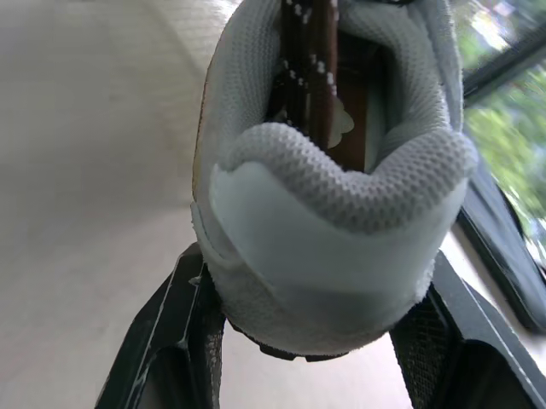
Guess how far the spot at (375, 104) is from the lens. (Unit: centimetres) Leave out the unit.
7.3
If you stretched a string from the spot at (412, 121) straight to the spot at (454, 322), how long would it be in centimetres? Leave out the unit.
3.8
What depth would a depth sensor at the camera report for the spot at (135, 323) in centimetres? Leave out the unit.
6.3
